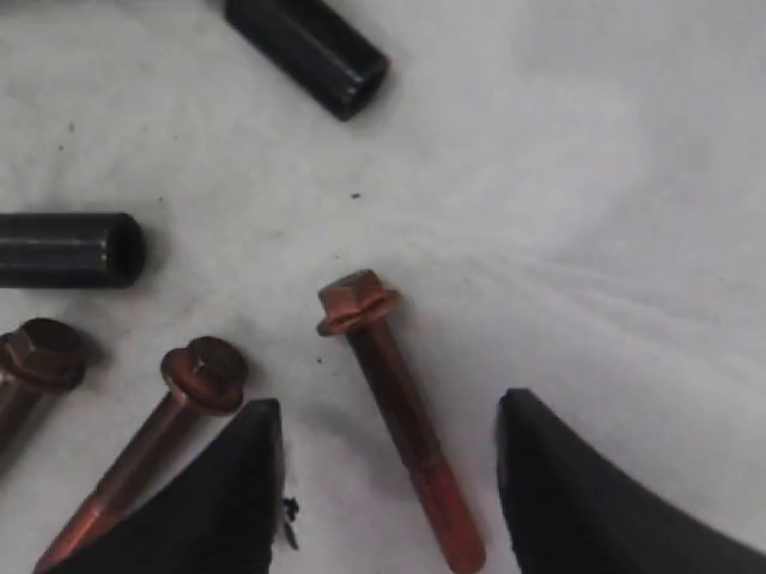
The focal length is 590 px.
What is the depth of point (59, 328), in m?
0.14
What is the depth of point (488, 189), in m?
0.13
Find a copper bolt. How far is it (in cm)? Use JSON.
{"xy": [357, 301], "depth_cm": 12.7}
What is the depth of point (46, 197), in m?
0.13
